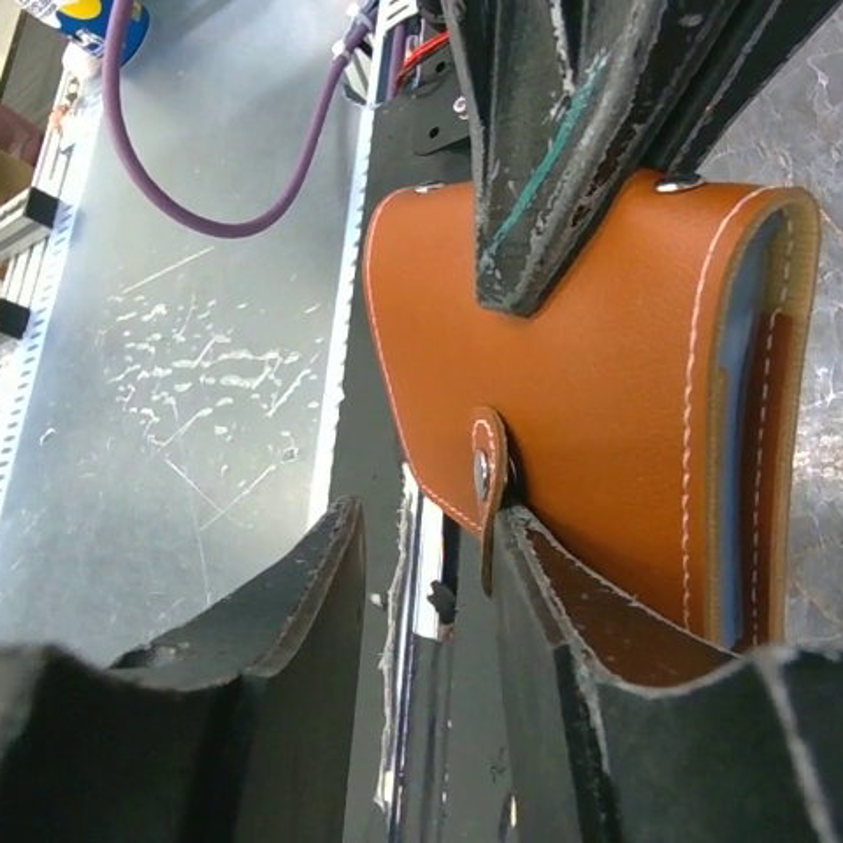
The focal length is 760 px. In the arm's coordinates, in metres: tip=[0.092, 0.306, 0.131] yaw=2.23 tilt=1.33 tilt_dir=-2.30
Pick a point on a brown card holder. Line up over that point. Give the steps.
Brown card holder: at (617, 399)
Going straight down, the gripper lands at: (442, 514)
Offset right in the picture ≈ 0.050 m
Offset up in the picture ≈ 0.001 m
Picture right, in the arm's axes = (cos(yaw), sin(yaw)) = (cos(2.23), sin(2.23)) = (-0.612, 0.790)
Picture up, in the arm's axes = (-sin(yaw), cos(yaw)) = (-0.790, -0.612)
Move = offset right * picture right + offset up * picture up = 0.050 * (-0.612, 0.790) + 0.001 * (-0.790, -0.612) = (-0.031, 0.039) m
Target = tip + move = (0.092, 0.306) + (-0.031, 0.039) = (0.061, 0.345) m
Distance to move = sqrt((-0.031)^2 + 0.039^2) = 0.050 m
Lined up already (within 0.02 m)? 0.050 >= 0.02, so no
